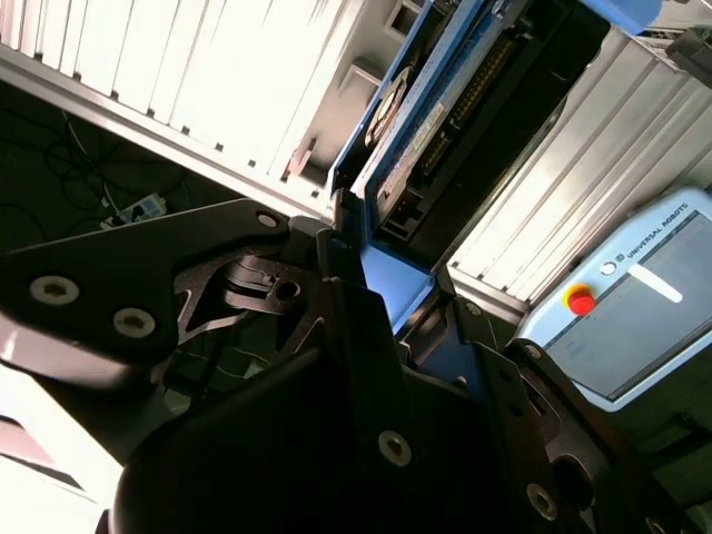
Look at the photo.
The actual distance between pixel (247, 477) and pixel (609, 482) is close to 8 cm.
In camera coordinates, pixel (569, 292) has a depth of 54 cm.
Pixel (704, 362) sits 173 cm from the camera.
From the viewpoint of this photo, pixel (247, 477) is 6 cm away.
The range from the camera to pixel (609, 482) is 9 cm.
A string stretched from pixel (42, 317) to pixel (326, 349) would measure 5 cm.
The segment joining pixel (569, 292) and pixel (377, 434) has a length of 54 cm.
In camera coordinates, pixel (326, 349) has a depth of 9 cm.
